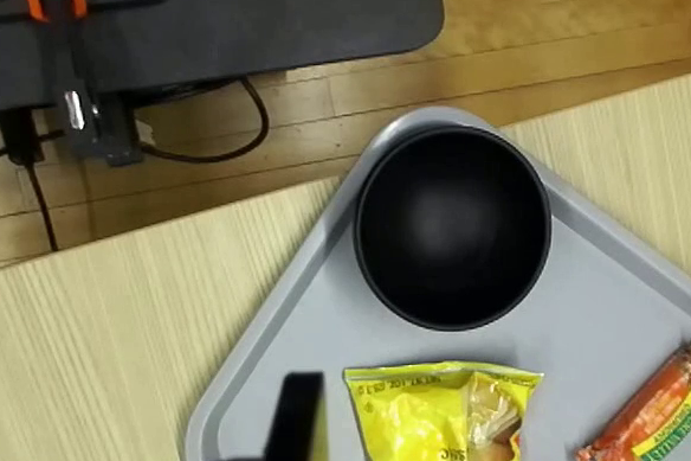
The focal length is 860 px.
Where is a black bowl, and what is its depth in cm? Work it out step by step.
Location: (454, 211)
Edge pixels: (452, 127), (452, 330)
Size in pixels = 330 - 127 = 203 px
Real size ≈ 12.3 cm
Distance = focal length * real size / size in pixels = 860 * 12.3 / 203 = 52.1 cm
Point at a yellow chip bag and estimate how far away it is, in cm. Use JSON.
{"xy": [439, 410], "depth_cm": 55.7}
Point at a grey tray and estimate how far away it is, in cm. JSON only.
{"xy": [612, 309], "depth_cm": 61.3}
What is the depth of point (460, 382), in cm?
56.6
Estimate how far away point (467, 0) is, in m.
1.292
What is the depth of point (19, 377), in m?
0.535
